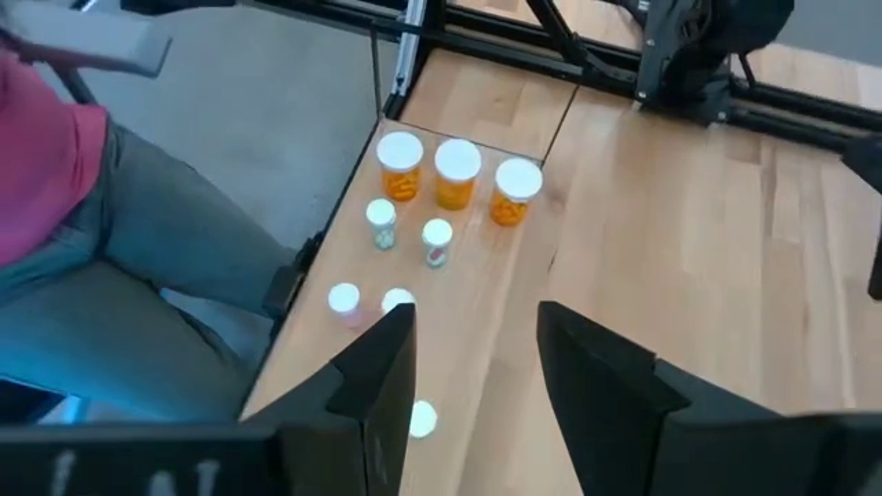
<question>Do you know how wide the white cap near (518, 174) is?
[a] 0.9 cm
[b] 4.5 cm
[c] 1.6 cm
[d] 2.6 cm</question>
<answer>[b] 4.5 cm</answer>
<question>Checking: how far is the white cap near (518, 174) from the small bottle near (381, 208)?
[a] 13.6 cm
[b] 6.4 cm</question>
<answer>[a] 13.6 cm</answer>
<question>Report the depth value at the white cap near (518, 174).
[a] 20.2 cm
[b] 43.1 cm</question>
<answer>[b] 43.1 cm</answer>
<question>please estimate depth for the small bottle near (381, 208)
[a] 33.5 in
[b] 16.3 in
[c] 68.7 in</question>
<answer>[b] 16.3 in</answer>
